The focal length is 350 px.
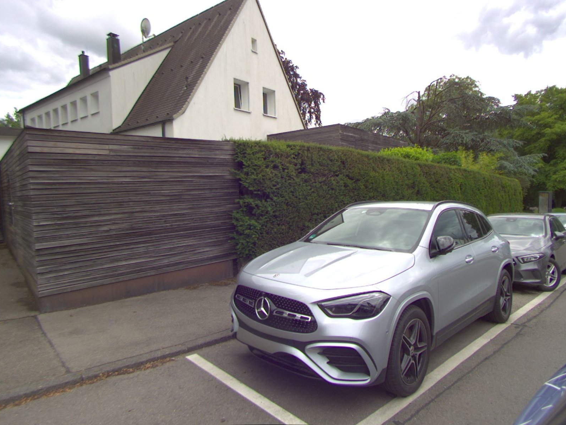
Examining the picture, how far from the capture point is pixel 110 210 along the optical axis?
16.2 ft

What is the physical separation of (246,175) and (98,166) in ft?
7.89

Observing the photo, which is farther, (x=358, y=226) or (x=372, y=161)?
(x=372, y=161)

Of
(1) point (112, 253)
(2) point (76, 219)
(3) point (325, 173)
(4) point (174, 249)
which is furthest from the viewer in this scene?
(3) point (325, 173)

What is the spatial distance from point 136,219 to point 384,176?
6.08m

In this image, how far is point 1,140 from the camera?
43011 mm

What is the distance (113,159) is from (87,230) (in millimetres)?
1026

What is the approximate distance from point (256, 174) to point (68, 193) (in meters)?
2.93

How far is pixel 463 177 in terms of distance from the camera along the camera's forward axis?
1219 centimetres

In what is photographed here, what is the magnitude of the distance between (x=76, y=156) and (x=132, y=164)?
2.42 ft

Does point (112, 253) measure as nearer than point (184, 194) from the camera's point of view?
Yes

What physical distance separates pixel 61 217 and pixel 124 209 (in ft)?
2.65

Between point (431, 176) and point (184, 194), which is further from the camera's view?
point (431, 176)

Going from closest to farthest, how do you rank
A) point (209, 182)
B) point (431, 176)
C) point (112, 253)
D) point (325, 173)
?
point (112, 253), point (209, 182), point (325, 173), point (431, 176)

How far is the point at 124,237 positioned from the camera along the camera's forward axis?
5080 millimetres

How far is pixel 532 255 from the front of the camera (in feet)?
22.1

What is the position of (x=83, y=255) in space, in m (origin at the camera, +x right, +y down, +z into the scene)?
(-2.72, 0.56, 4.74)

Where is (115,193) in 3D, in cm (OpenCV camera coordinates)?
(-242, -26, 499)

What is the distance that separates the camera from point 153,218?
542 cm

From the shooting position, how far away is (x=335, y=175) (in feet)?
24.8

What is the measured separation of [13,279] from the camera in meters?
5.53

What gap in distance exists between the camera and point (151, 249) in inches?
212

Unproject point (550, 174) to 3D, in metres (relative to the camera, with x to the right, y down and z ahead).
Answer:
(31.77, -4.35, 42.53)
